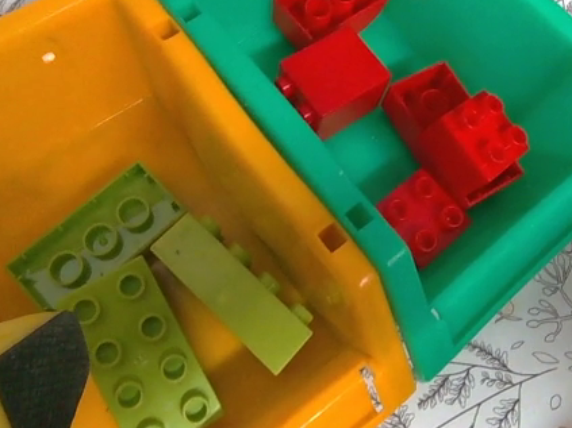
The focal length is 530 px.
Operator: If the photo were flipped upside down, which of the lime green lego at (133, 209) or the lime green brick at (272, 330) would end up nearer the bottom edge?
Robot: the lime green lego
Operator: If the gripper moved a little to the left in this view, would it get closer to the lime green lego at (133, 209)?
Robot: yes
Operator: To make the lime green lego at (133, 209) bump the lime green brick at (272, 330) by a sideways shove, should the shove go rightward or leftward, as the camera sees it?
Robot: rightward
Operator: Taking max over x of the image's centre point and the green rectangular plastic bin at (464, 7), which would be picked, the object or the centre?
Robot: the object
